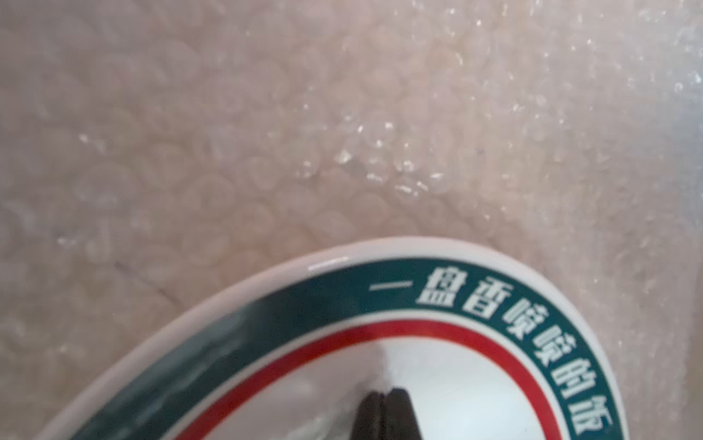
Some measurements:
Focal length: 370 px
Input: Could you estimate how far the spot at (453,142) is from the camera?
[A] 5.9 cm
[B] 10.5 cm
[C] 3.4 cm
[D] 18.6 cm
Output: B
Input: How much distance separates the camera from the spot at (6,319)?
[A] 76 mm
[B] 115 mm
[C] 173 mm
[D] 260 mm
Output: A
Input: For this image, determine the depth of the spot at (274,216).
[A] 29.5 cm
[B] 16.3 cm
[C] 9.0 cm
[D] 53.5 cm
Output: C
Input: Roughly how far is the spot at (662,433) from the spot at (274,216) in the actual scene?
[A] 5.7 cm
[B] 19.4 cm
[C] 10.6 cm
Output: B
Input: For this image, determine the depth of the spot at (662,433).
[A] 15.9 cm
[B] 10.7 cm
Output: A
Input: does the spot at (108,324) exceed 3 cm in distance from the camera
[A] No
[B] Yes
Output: B
